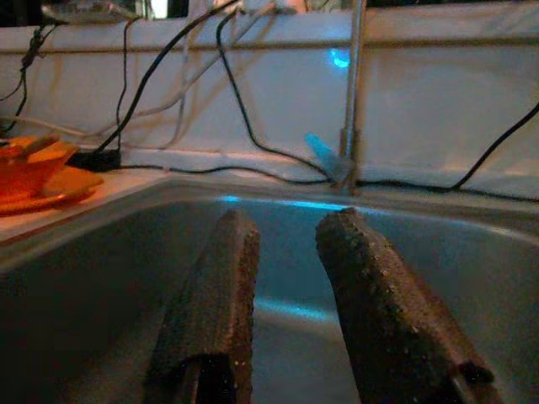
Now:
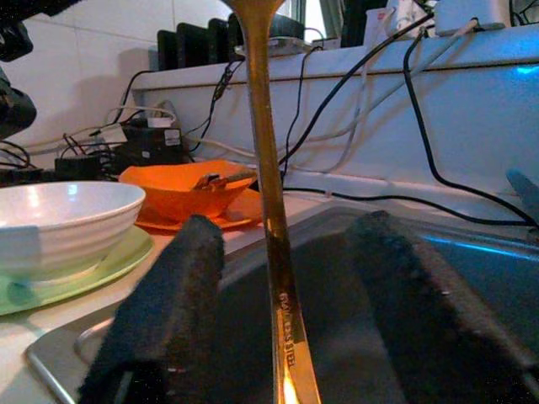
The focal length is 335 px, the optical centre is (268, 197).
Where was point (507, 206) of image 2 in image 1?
[315, 168]
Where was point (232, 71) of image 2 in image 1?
[43, 36]
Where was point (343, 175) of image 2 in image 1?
[180, 150]
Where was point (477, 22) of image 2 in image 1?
[274, 4]
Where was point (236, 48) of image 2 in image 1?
[43, 7]
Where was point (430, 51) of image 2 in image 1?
[239, 28]
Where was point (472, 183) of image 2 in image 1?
[289, 149]
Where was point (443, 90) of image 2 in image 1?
[258, 66]
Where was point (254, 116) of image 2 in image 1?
moved
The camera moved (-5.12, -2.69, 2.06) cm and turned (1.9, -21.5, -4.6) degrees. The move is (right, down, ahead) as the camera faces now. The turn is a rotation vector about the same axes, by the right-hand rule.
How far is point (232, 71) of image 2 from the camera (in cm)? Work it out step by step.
Match in image 1: (43, 36)
Lens distortion: small
Without the rotation = (43, 36) rotated by (-1.9, 21.5, 4.6) degrees = (207, 61)
Disparity in x = 207 - 232 = -25 px
Pixels from centre = 207 - 268 = -61 px
Depth = (focal length * move right - pixels from centre * move ahead) / disparity = (335 * (-5.12) - (-61) * 2.06) / (-25) = (-1715.2 - (-125.66)) / (-25) = -1589.54 / (-25) = 63.6 cm
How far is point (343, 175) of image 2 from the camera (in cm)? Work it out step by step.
Match in image 1: (180, 150)
Lens distortion: small
Without the rotation = (180, 150) rotated by (-1.9, 21.5, 4.6) degrees = (311, 161)
Disparity in x = 311 - 343 = -32 px
Pixels from centre = 311 - 268 = 43 px
Depth = (focal length * move right - pixels from centre * move ahead) / disparity = (335 * (-5.12) - 43 * 2.06) / (-32) = (-1715.2 - 88.58) / (-32) = -1803.78 / (-32) = 56.4 cm
